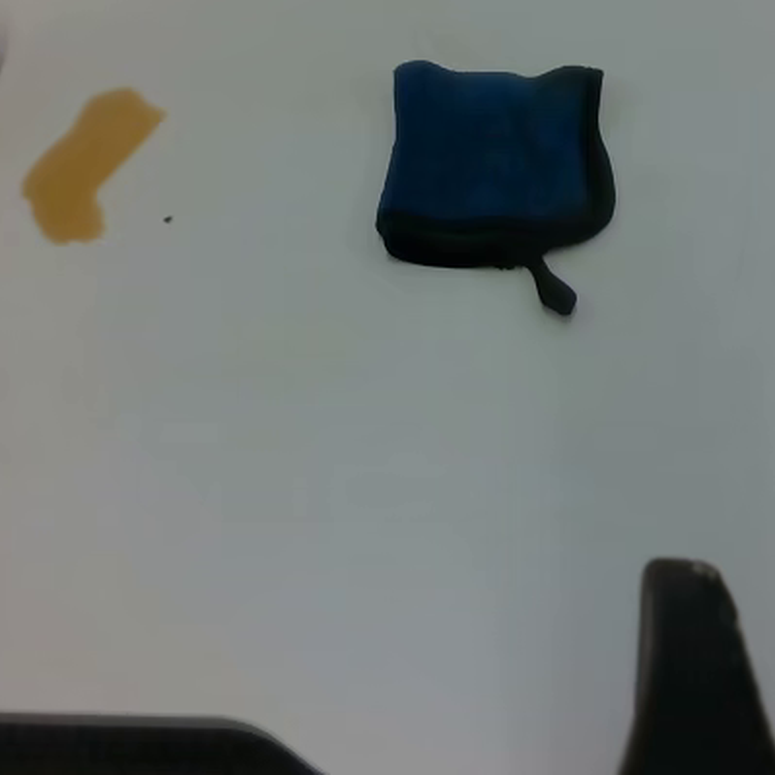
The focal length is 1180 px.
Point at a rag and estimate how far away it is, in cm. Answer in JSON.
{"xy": [494, 164], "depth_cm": 59.2}
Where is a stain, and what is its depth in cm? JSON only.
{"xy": [86, 164], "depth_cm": 61.8}
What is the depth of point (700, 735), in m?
0.091
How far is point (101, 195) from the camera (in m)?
0.606
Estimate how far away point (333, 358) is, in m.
0.546
